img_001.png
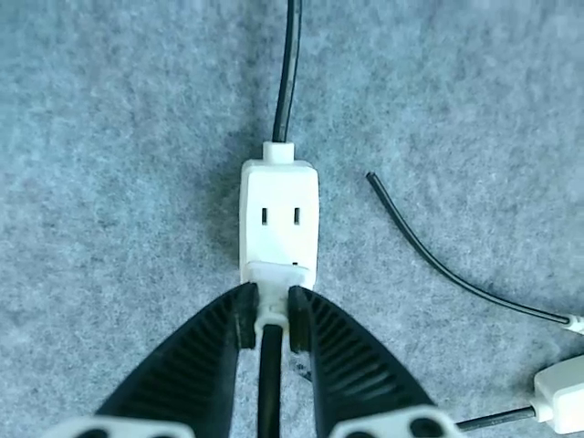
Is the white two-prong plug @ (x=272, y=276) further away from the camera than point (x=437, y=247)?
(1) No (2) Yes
(1) No
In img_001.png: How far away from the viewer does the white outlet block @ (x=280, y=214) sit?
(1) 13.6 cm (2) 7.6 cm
(1) 13.6 cm
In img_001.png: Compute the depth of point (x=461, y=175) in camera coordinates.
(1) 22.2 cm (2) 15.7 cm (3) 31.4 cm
(2) 15.7 cm
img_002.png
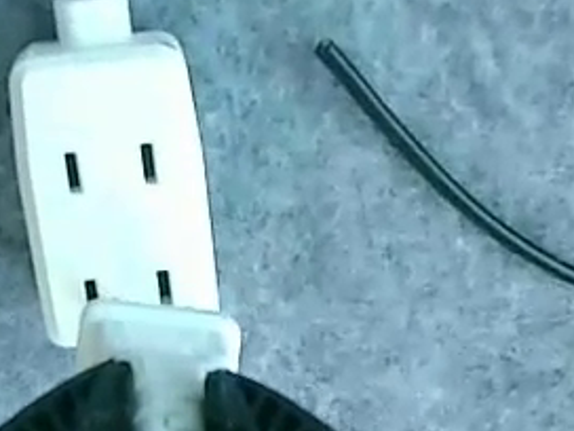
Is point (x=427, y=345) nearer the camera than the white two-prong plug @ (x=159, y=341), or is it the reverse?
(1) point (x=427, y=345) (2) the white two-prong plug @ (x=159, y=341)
(2) the white two-prong plug @ (x=159, y=341)
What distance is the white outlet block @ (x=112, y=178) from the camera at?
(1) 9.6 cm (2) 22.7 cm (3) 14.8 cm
(3) 14.8 cm
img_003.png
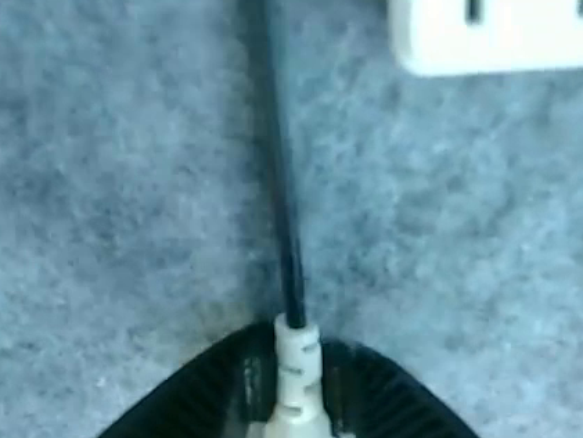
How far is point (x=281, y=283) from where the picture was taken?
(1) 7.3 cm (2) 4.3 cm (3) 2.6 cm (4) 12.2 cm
(4) 12.2 cm
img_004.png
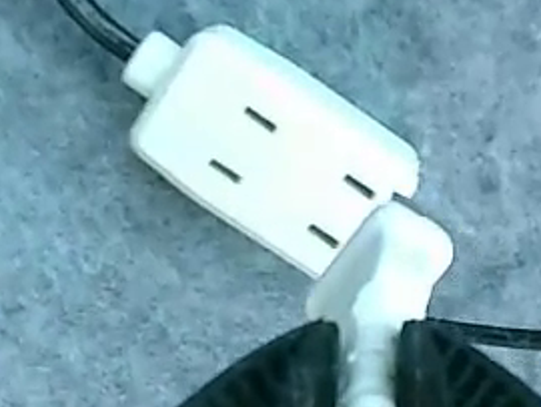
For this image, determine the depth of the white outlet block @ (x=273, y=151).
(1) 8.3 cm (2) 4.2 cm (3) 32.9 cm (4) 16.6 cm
(4) 16.6 cm
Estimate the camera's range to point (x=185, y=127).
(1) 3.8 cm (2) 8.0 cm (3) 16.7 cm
(3) 16.7 cm
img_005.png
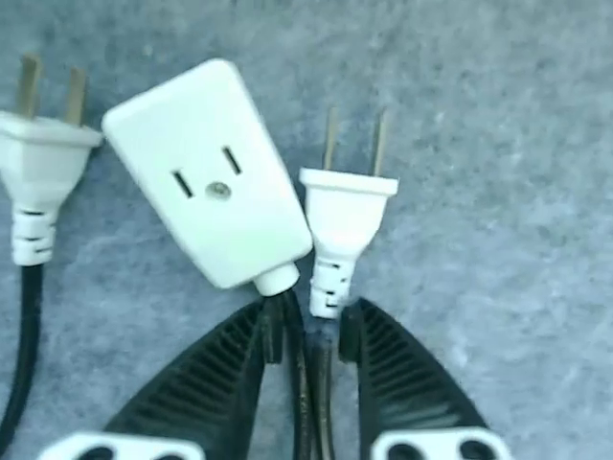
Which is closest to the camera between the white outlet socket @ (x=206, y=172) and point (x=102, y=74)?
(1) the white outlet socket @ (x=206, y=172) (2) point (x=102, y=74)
(1) the white outlet socket @ (x=206, y=172)
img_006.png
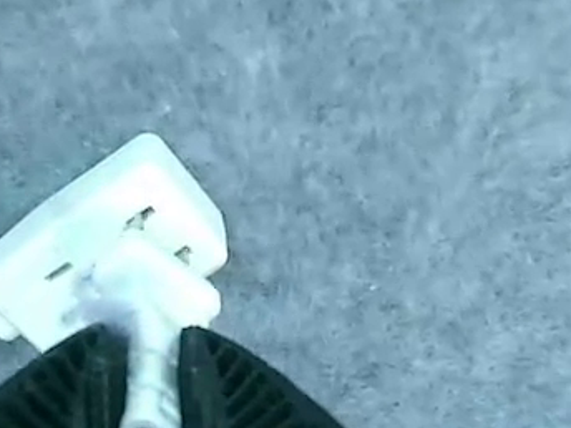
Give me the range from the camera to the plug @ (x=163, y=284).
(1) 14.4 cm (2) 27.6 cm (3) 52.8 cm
(1) 14.4 cm
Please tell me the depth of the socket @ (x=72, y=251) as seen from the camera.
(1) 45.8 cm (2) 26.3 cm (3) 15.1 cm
(3) 15.1 cm
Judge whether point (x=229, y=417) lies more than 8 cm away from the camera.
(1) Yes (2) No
(1) Yes
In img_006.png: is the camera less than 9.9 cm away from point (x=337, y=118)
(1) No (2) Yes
(1) No
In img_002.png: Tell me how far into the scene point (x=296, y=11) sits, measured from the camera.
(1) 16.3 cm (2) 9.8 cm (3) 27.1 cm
(1) 16.3 cm
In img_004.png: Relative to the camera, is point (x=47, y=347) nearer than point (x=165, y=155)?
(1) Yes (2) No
(2) No
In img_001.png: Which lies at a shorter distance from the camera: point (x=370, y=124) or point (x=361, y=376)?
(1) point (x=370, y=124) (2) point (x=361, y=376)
(2) point (x=361, y=376)
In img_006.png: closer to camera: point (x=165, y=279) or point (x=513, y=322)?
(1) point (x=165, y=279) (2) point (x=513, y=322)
(1) point (x=165, y=279)
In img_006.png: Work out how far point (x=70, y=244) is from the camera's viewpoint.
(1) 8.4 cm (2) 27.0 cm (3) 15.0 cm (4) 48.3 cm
(3) 15.0 cm
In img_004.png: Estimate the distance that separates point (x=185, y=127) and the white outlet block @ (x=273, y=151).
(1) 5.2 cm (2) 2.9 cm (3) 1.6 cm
(3) 1.6 cm
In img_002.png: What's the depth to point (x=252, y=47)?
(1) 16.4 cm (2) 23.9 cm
(1) 16.4 cm
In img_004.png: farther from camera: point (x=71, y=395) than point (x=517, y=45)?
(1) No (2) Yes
(2) Yes
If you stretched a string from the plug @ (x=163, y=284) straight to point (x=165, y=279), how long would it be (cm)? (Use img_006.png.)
0.1 cm
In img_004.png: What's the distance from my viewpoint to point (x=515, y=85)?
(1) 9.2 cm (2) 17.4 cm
(2) 17.4 cm
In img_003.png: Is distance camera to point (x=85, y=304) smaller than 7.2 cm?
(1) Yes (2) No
(2) No
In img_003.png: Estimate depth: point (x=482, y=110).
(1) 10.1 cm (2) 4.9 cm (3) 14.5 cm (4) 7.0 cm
(1) 10.1 cm
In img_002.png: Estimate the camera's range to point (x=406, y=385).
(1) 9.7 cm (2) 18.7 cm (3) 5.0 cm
(2) 18.7 cm
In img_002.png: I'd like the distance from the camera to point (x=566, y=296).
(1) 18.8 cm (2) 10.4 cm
(1) 18.8 cm
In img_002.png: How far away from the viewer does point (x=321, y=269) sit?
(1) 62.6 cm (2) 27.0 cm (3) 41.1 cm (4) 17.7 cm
(4) 17.7 cm
